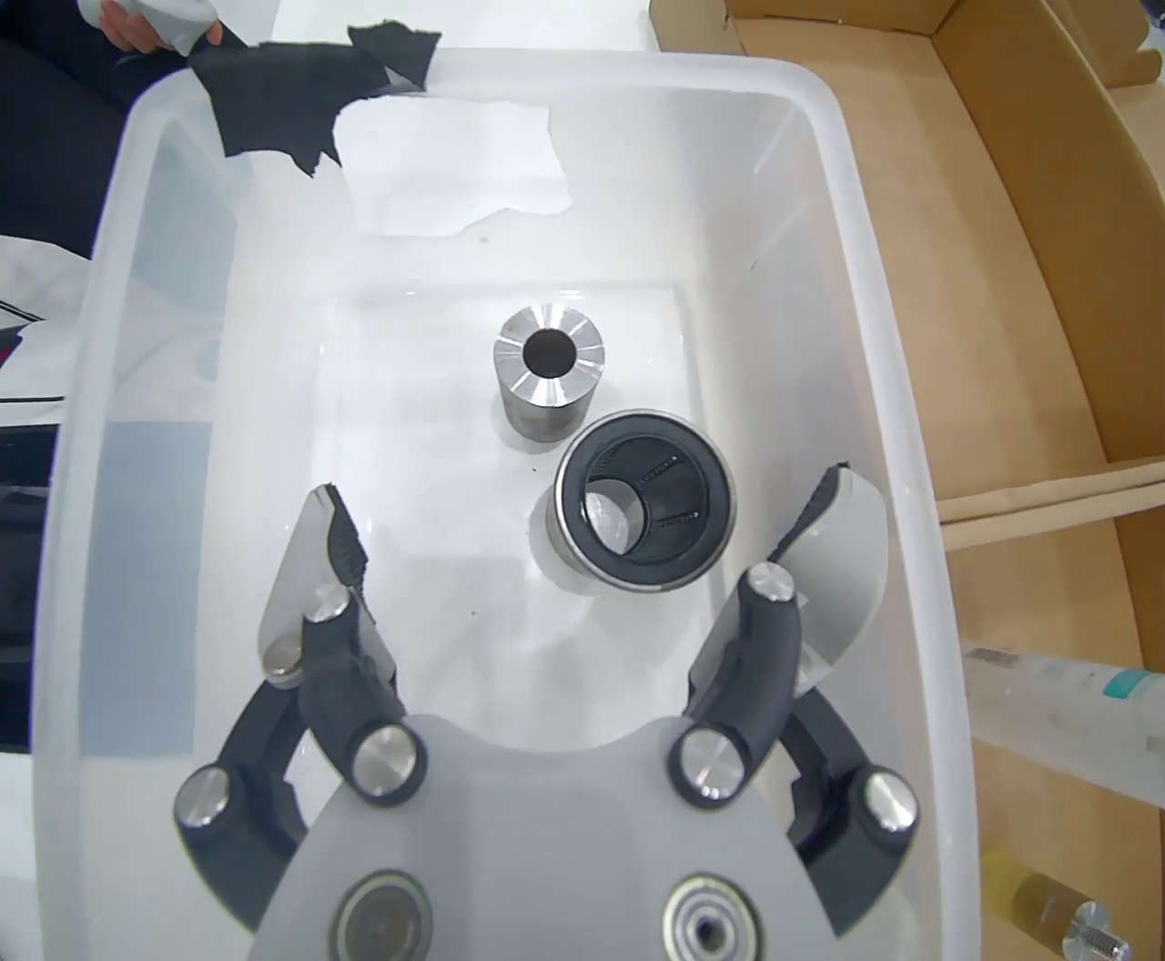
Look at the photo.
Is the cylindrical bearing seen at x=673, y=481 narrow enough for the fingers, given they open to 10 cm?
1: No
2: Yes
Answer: 2
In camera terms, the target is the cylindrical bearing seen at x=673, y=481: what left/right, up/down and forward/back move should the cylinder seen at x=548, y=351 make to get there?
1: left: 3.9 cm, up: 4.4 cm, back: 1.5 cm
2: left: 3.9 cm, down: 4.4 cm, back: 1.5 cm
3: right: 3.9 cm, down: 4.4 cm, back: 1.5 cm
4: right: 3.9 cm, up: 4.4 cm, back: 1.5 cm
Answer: 3
